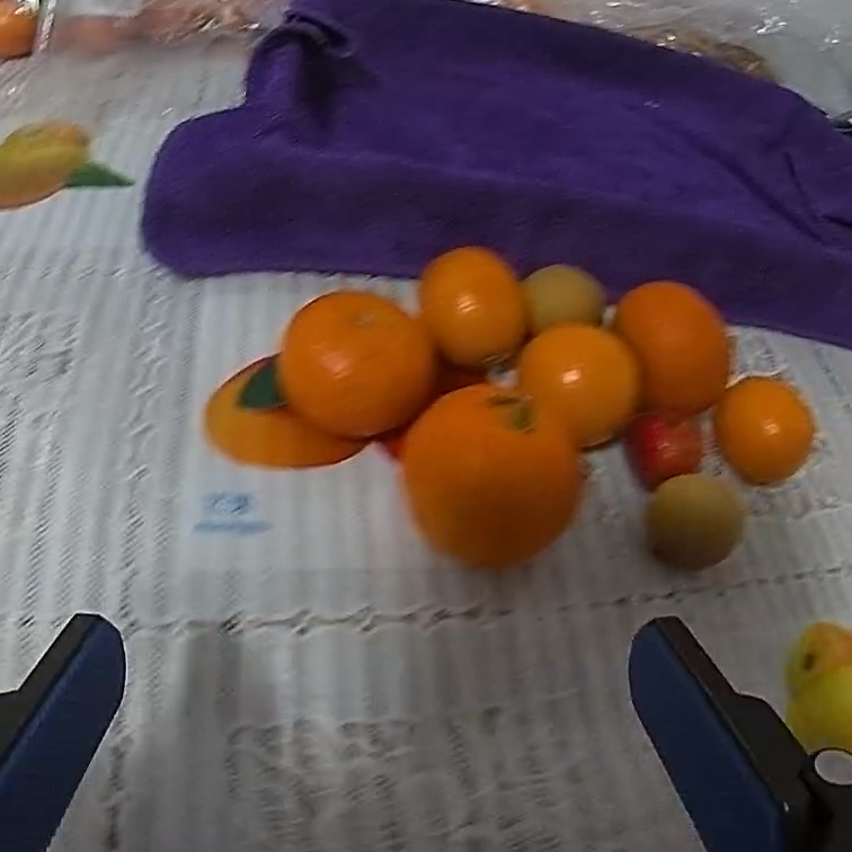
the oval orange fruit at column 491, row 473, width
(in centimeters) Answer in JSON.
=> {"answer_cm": 3.9}
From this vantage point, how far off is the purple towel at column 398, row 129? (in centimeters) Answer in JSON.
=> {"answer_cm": 28.1}
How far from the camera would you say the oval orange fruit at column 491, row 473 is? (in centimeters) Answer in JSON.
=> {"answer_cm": 14.4}
